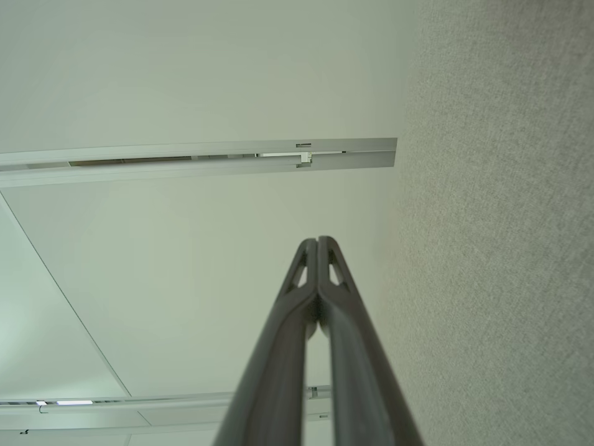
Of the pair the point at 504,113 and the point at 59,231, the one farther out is the point at 59,231.
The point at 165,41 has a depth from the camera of 0.604 metres.
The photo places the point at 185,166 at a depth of 0.745 metres.
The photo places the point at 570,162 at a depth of 0.137 metres.
